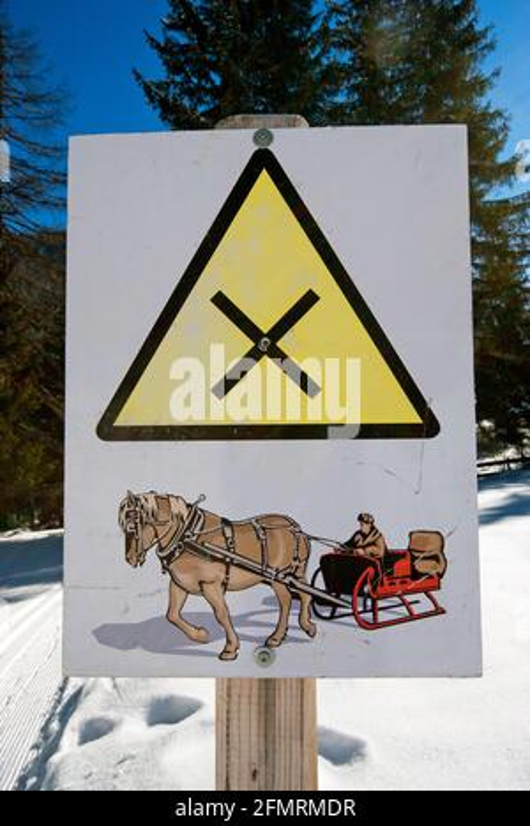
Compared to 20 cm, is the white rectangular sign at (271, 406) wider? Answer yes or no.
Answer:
yes
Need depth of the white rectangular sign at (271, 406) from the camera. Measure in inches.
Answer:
approximately 27.2 in
